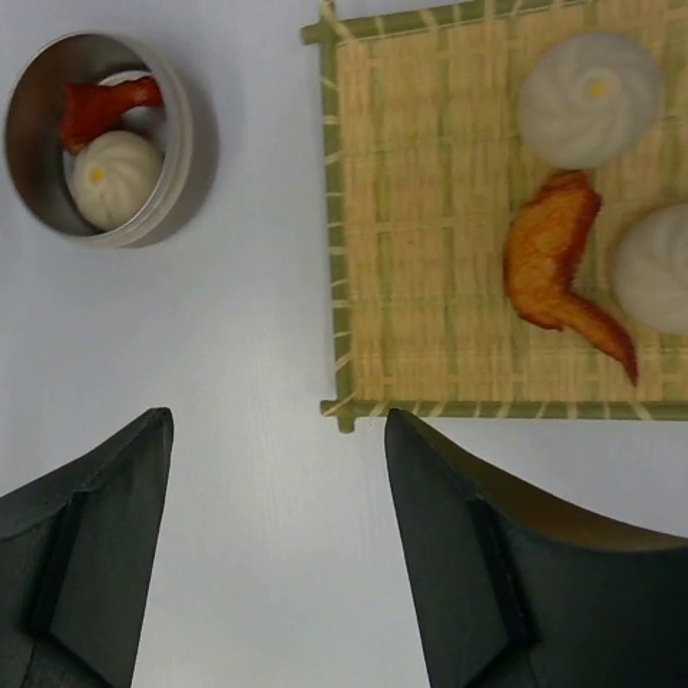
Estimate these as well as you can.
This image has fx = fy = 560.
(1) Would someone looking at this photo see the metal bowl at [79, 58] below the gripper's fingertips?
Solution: nope
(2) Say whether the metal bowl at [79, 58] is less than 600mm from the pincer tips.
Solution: yep
